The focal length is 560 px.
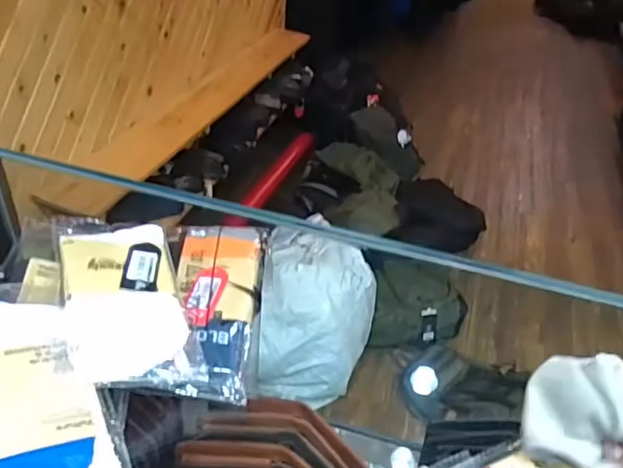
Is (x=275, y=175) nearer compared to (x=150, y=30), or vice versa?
(x=150, y=30)

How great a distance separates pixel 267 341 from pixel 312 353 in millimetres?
140

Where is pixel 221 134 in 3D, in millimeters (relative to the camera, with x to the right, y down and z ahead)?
(-339, -377, 2154)

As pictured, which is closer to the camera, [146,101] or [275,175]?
[146,101]

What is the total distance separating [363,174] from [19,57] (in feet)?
4.216

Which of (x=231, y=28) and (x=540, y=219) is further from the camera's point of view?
(x=540, y=219)

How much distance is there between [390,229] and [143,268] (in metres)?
1.570

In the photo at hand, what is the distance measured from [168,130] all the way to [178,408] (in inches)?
54.96

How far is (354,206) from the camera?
6.635ft

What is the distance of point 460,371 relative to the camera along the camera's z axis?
6.349 feet

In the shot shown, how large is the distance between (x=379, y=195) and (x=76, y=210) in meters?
1.012

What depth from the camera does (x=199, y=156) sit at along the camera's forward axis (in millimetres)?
2091

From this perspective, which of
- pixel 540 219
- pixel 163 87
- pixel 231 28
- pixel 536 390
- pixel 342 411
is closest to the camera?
pixel 536 390

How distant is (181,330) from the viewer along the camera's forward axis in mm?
446

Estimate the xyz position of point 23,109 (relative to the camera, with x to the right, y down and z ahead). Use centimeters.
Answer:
(-70.3, -30.6, 143.2)

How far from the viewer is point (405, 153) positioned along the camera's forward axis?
2.645 m

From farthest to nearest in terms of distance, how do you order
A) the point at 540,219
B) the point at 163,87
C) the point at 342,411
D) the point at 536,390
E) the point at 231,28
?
the point at 540,219 > the point at 231,28 > the point at 163,87 > the point at 342,411 > the point at 536,390

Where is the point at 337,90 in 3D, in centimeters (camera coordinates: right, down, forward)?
(12.9, -71.0, 277.8)

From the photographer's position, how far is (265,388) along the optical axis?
167.9 centimetres

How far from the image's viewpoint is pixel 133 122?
187.4 centimetres

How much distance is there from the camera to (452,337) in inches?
75.79

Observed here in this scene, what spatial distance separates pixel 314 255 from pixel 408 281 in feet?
1.256

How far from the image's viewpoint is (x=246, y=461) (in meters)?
0.608
